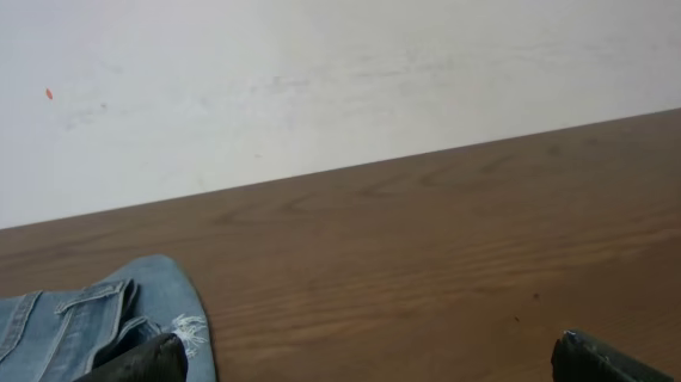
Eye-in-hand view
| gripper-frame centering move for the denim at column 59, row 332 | Left: 0.226 m; down: 0.126 m. |
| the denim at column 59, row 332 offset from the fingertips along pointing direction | 0.141 m. |
